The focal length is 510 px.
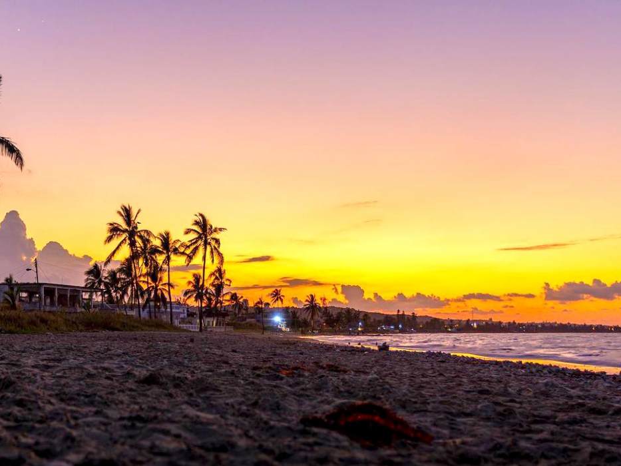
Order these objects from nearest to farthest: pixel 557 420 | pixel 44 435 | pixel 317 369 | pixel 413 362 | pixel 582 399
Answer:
pixel 44 435
pixel 557 420
pixel 582 399
pixel 317 369
pixel 413 362

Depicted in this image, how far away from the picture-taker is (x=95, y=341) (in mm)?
15487

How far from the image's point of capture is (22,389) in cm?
488

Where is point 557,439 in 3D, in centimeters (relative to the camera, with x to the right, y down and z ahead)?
(212, 178, 450)

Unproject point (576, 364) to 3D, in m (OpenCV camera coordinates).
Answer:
(10.17, 5.04, 20.08)

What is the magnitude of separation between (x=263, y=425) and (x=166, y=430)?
2.53ft

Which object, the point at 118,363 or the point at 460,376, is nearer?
the point at 118,363

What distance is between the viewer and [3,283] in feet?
168

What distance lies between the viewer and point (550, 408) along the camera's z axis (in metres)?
6.24

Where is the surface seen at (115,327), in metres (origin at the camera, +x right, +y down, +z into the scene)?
(-12.30, 5.94, 31.31)

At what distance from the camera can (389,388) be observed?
6770 millimetres

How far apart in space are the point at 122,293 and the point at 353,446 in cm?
7508

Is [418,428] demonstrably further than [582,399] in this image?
No

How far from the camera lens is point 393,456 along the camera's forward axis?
11.3 ft

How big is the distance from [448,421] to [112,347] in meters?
9.41

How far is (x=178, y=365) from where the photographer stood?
796 centimetres

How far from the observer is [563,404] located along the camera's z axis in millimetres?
6650

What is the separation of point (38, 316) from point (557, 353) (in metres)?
26.7

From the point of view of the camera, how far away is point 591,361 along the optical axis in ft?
72.4

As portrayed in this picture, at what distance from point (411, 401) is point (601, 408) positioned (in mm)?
2485

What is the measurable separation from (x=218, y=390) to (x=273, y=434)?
192cm

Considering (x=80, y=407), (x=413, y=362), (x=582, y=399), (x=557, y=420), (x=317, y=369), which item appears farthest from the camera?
(x=413, y=362)

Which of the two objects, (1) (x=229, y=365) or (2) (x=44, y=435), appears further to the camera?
(1) (x=229, y=365)
